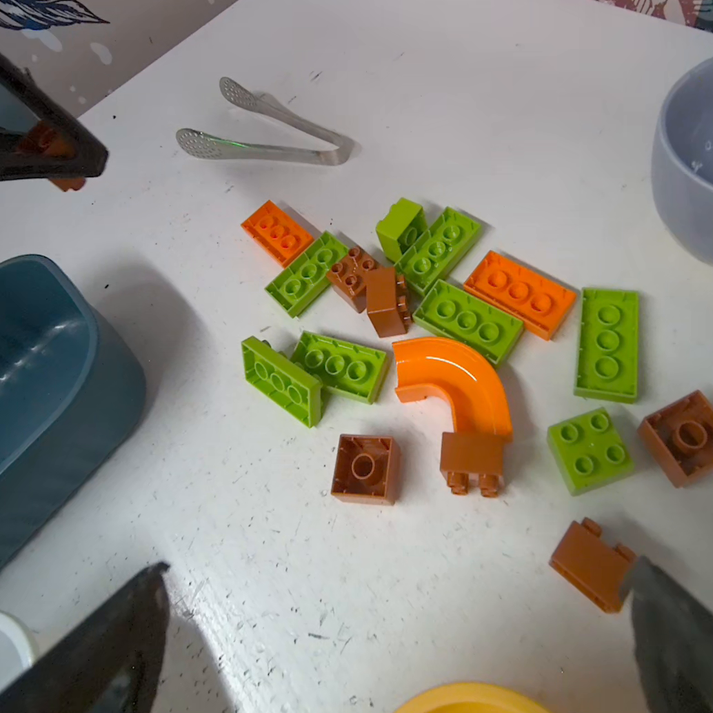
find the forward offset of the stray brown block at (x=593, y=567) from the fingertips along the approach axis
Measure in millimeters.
73 millimeters ahead.
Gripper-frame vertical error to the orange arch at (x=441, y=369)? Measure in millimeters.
Go 64 millimeters down.
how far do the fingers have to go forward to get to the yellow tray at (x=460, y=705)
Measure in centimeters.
Something like 2.8 centimeters.
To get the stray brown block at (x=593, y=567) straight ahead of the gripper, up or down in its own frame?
Go down.
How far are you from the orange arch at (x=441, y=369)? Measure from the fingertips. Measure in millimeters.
My estimate: 193 millimeters.
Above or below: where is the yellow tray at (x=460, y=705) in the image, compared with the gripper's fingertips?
The yellow tray at (x=460, y=705) appears below the gripper's fingertips in the image.
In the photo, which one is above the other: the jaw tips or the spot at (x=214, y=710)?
The jaw tips appear above the spot at (x=214, y=710) in the photo.
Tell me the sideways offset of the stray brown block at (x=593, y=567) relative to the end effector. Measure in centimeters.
About 8.5 centimeters to the right, I think.
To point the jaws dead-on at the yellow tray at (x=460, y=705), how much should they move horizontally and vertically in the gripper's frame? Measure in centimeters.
Go 2.2 centimeters to the right and 9.9 centimeters down.
